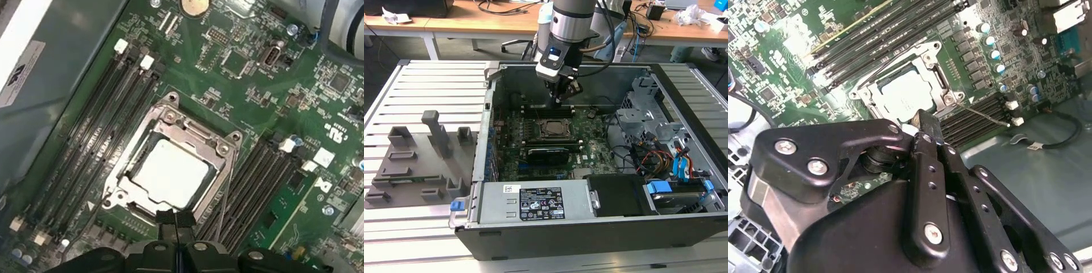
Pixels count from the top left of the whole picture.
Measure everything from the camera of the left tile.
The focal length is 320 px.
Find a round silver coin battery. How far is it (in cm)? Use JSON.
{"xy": [193, 2], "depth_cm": 22.5}
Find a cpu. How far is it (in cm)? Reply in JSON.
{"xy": [169, 174], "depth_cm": 23.5}
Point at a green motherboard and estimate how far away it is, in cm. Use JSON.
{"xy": [237, 59], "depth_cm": 23.5}
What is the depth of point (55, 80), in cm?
18.0
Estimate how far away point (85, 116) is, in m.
0.24
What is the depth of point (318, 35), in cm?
21.1
